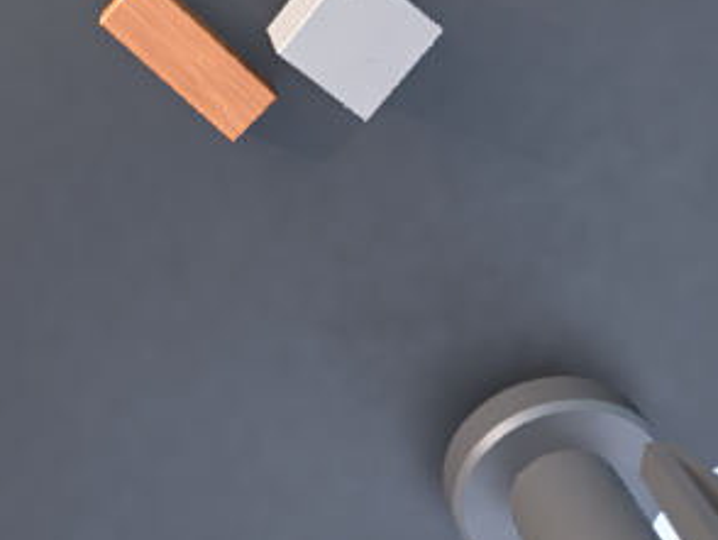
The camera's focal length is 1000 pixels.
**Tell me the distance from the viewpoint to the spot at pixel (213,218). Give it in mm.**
379 millimetres

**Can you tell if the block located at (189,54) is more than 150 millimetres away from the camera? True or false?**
true

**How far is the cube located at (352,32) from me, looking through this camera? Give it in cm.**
32.0 centimetres

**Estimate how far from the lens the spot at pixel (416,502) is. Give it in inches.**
17.8 inches

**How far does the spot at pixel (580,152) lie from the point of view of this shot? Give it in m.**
0.394 metres

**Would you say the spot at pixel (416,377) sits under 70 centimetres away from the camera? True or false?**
true

